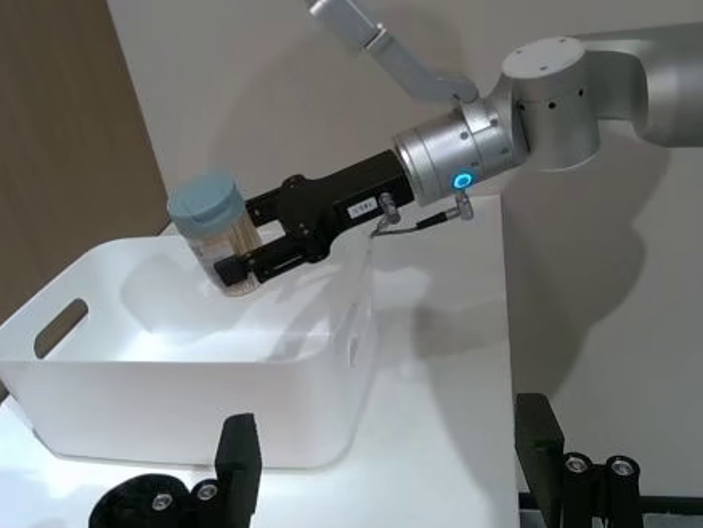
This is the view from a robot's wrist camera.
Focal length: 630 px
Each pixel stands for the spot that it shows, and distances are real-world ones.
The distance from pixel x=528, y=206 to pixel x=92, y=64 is 60.0 cm.
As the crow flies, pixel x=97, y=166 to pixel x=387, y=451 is 51.9 cm.
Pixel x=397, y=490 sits 47.2 cm from the camera.
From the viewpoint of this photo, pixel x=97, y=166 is 78.4 cm away.
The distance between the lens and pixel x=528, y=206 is 86.5 cm.
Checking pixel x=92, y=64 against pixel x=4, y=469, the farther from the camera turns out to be pixel x=92, y=64.
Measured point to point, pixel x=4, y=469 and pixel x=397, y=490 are 34.2 cm apart.
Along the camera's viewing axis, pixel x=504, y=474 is 47.1 cm out.
